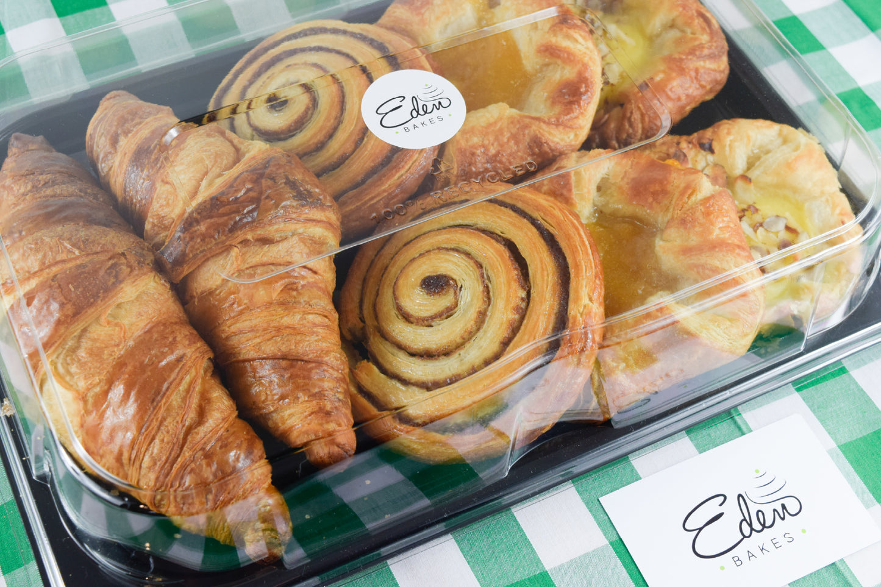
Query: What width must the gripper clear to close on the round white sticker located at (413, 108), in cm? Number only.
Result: 3.8
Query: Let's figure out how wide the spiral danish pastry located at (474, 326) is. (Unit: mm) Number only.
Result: 101
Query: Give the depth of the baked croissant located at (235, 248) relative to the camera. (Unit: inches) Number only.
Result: 12.9
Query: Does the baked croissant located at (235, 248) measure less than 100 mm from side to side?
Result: yes
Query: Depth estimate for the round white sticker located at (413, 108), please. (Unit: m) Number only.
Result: 0.366
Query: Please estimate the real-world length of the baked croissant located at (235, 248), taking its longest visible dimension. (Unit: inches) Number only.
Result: 5.6
